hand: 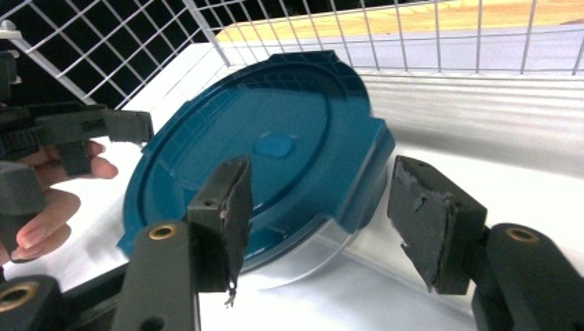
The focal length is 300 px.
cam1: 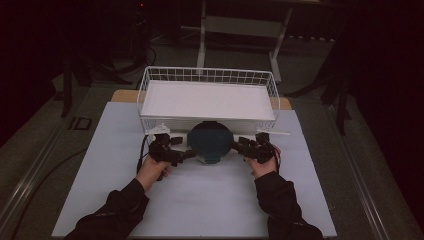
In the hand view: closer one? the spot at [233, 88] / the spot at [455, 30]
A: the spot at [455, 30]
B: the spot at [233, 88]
B
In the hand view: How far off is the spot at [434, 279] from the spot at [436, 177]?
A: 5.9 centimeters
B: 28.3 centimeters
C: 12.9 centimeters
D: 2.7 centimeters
D
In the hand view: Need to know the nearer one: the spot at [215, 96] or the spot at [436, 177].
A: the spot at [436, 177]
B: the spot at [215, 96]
A
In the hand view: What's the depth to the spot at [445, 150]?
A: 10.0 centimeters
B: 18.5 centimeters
B
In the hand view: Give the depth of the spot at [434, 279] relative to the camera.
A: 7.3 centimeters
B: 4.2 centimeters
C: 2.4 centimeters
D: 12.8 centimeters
A
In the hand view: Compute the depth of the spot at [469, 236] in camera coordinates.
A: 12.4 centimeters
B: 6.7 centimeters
B
